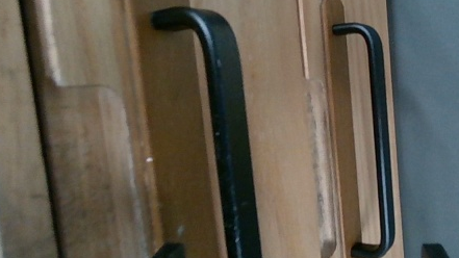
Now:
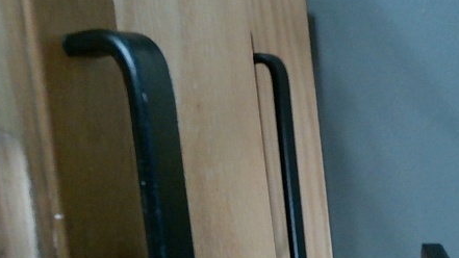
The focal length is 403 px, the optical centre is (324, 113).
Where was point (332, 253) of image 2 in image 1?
[402, 225]
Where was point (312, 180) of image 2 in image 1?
hidden
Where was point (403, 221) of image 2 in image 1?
out of view
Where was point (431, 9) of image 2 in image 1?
out of view
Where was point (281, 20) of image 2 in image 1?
out of view
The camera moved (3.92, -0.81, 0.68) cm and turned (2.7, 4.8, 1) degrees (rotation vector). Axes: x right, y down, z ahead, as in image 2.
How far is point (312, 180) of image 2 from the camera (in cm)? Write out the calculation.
In image 1: hidden, so can't triangulate
Estimated depth ≈ 36.5 cm
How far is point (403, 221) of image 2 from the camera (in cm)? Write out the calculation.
In image 1: out of view, so can't triangulate
Estimated depth ≈ 37.3 cm
